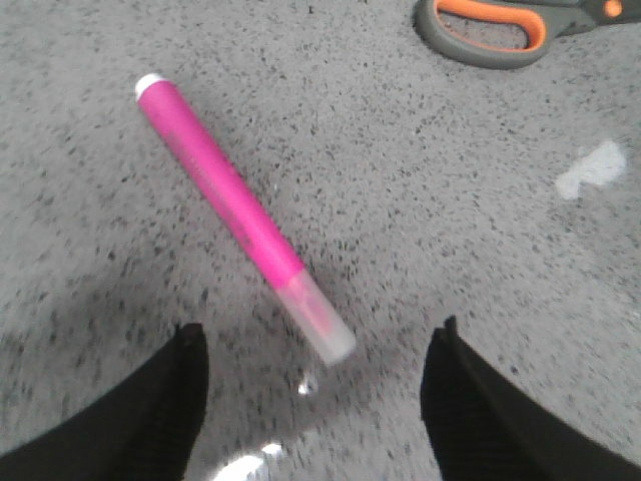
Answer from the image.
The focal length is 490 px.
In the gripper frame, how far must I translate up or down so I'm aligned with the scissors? 7.8 cm up
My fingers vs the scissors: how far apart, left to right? 11.2 cm right
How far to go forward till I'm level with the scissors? 16.4 cm
